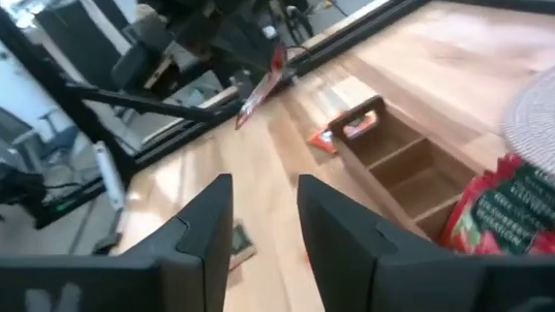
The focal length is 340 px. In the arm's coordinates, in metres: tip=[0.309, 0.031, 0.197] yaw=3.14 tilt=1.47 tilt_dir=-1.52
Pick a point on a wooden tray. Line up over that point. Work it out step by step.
Wooden tray: at (398, 163)
Where the gripper would land: below the image
Error right in the image ≈ 0.078 m
Error up in the image ≈ 0.184 m
Image right, in the arm's axes = (cos(yaw), sin(yaw)) = (cos(3.14), sin(3.14)) = (-1.000, 0.002)
Image up, in the arm's axes = (-sin(yaw), cos(yaw)) = (-0.002, -1.000)
Move = error right × image right + error up × image up = 0.078 × (-1.000, 0.002) + 0.184 × (-0.002, -1.000) = (-0.078, -0.184) m
Goal = tip + move = (0.309, 0.031) + (-0.078, -0.184) = (0.231, -0.153) m
Length of the move = √((-0.078)² + (-0.184)²) = 0.200 m
Lined up to begin with (within 0.02 m)? 0.200 ≥ 0.02, so no
